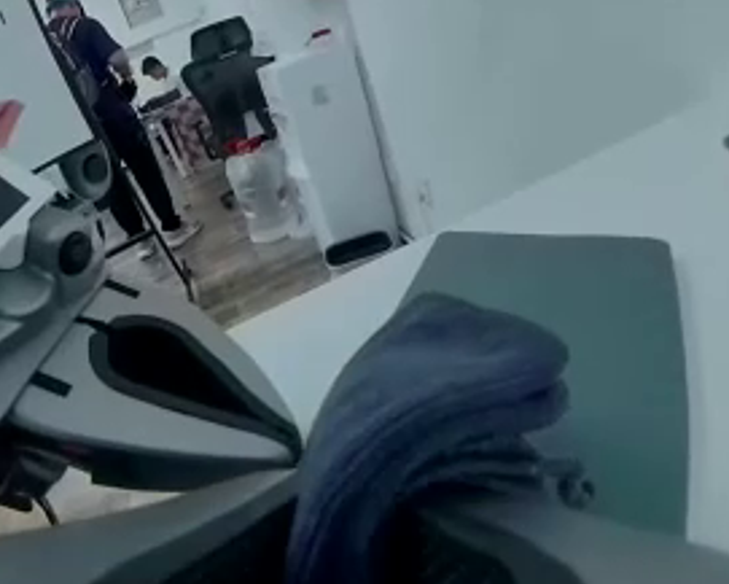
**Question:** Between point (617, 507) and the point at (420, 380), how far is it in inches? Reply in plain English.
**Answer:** Around 4 inches.

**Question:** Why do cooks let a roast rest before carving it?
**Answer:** So it keeps more of its juices

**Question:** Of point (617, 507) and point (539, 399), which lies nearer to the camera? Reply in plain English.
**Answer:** Point (539, 399) is nearer.

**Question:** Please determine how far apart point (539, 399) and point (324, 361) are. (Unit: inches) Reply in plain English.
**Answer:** Around 6 inches.

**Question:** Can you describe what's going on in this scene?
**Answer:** A dark blue, folded fabric item is close to the camera above a white table with a green mat on it. Grey robotic equipment is on the left. In the background, one person stands and another sits at a table, near a black office chair and a tall white appliance on a wood-look floor.

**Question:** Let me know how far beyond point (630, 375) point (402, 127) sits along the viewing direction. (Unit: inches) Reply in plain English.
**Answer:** Just about 40 inches.

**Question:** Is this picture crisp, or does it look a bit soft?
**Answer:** It looks soft and somewhat blurry, with little fine detail.

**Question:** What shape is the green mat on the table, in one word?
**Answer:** Rectangular

